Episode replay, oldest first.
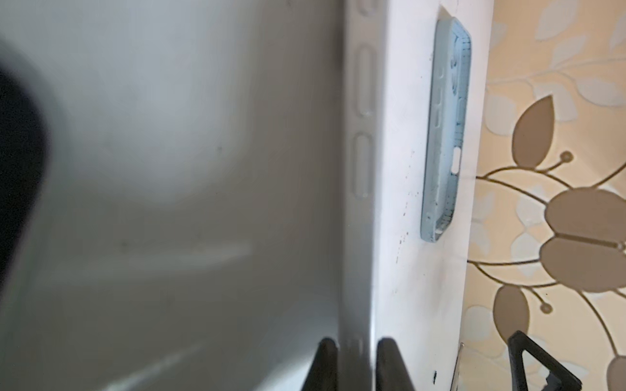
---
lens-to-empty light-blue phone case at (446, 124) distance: 22.4cm
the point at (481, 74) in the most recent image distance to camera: 38.4cm
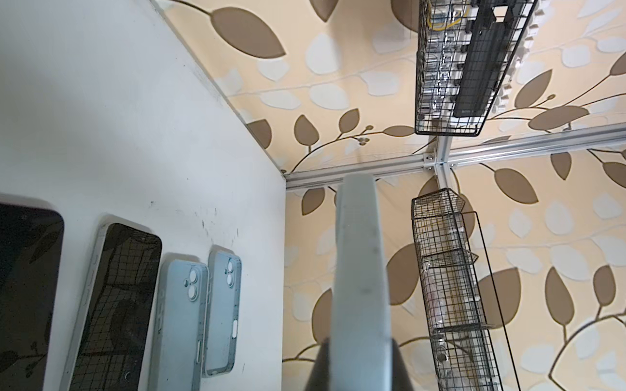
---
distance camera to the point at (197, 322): 44.0cm
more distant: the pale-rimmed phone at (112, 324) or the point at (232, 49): the point at (232, 49)
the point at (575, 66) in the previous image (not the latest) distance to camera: 41.9cm
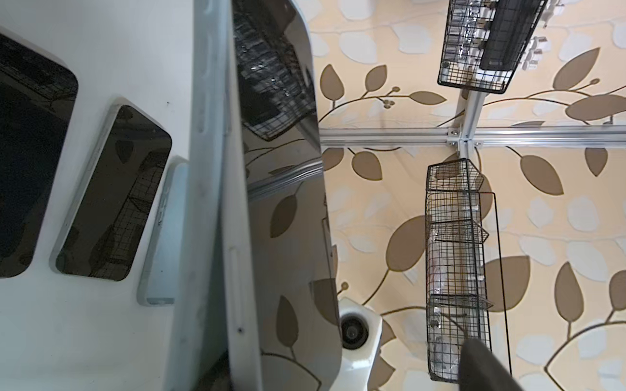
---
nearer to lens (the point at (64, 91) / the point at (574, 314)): the point at (64, 91)
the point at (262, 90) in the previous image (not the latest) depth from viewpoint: 60.9cm
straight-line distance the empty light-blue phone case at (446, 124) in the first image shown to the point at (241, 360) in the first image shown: 19.8cm
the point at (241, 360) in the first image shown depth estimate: 9.1cm
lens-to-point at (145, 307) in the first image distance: 6.8cm
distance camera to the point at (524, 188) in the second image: 73.5cm
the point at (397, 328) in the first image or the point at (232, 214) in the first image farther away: the point at (397, 328) in the first image
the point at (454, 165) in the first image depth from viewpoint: 27.0cm
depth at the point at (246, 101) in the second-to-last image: 63.4cm
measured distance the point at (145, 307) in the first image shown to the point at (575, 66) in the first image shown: 58.6cm
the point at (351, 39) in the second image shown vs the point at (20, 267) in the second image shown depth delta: 25.1cm
